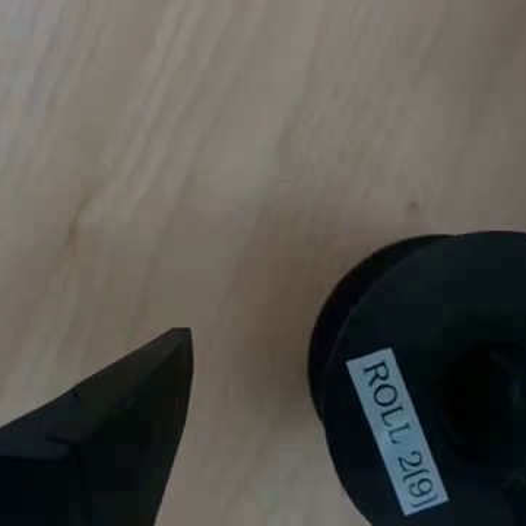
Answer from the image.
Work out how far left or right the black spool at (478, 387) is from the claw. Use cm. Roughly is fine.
3 cm to the right
